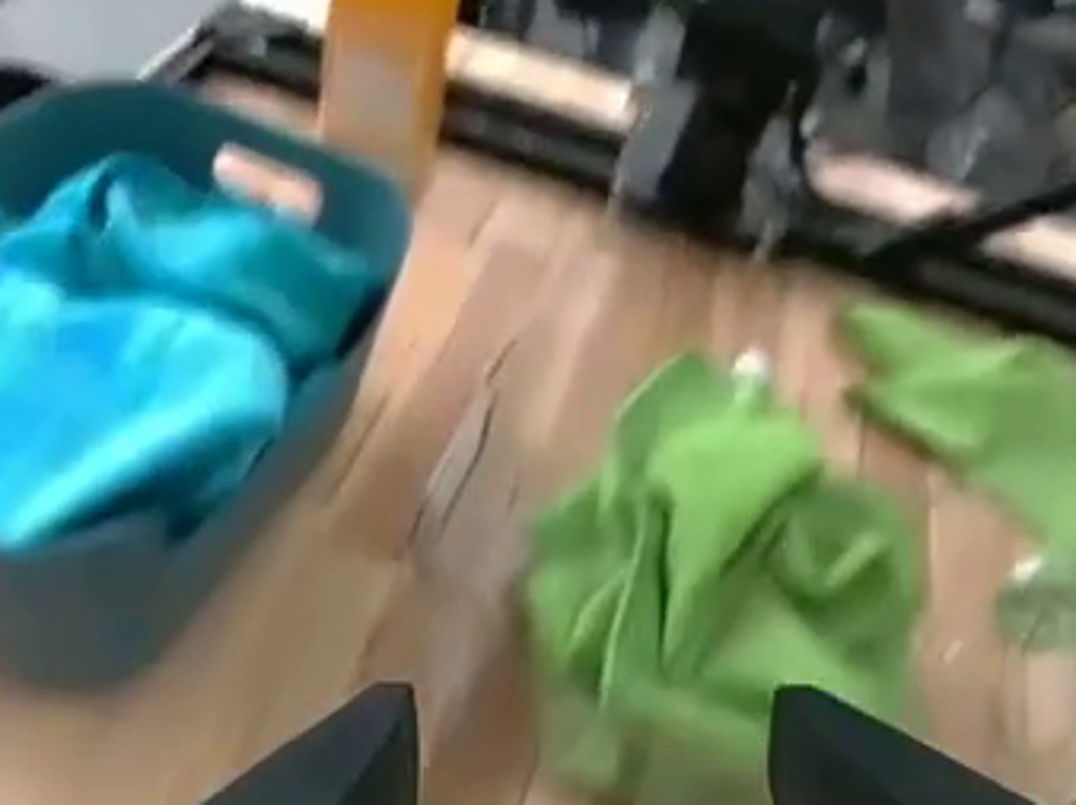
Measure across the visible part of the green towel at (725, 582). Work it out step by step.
Physical size ≈ 16.1 cm
Edges: (589, 480), (902, 715)
Size in the image = √((902 − 589)² + (715 − 480)²) = 391 px
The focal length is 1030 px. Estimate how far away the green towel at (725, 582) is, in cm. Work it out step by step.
Depth = focal length × physical size / size in the image = 1030 × 16.1 / 391 = 42.4 cm
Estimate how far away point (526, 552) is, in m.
0.518
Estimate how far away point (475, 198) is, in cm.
71.1
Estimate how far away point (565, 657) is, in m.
0.417
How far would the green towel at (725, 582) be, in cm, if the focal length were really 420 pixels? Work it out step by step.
Depth = focal length × physical size / size in the image = 420 × 16.1 / 391 = 17.3 cm
